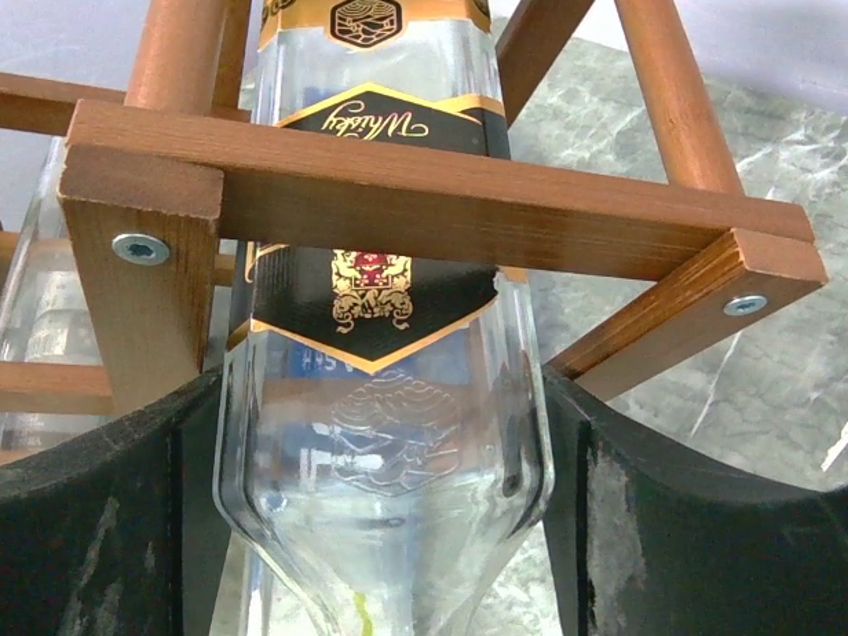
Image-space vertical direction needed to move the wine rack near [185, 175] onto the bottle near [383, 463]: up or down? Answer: down
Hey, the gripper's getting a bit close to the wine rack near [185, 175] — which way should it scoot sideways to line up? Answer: left
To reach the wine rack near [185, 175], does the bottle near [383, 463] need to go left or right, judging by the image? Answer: left
